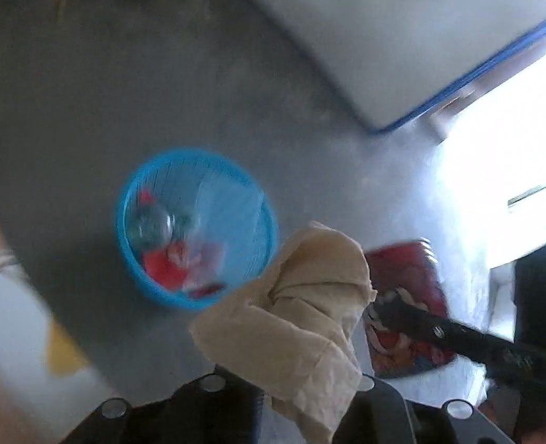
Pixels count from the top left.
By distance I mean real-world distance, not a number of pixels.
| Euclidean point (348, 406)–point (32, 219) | 64 cm. |
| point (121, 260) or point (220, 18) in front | Point (121, 260). |
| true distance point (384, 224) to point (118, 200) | 80 cm. |
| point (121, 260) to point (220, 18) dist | 94 cm. |
